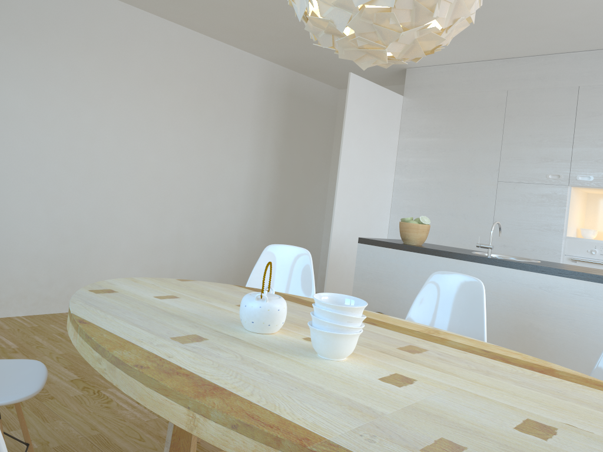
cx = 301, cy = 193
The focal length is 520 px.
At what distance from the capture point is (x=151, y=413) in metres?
2.62

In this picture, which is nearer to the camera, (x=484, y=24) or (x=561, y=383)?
(x=561, y=383)

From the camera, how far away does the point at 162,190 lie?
4.99 m

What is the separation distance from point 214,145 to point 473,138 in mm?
2587

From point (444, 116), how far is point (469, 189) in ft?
2.59

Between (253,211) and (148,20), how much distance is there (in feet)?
7.50

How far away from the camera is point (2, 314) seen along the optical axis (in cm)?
400

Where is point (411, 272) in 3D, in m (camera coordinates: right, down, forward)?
(0.70, 0.50, 3.30)

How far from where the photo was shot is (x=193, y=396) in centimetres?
103

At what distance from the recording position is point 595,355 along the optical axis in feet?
8.51

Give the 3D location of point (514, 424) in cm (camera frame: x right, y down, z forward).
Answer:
(44, 48, 108)

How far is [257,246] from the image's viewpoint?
236 inches

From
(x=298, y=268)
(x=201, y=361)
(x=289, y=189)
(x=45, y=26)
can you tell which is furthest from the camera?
(x=289, y=189)

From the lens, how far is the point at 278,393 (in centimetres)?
110

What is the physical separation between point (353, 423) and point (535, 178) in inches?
163

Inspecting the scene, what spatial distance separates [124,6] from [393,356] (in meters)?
4.13

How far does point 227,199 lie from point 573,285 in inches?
145

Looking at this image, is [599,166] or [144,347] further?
[599,166]

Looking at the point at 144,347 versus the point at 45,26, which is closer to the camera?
the point at 144,347

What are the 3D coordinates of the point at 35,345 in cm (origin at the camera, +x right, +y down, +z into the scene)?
(-176, 101, 345)

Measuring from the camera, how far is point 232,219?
5674mm

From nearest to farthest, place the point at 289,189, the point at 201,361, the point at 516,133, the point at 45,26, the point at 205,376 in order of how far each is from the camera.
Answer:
the point at 205,376, the point at 201,361, the point at 45,26, the point at 516,133, the point at 289,189

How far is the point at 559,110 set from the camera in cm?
451
